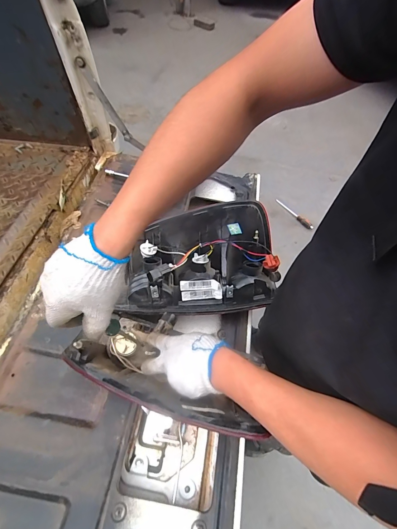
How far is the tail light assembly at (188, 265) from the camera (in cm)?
58.2
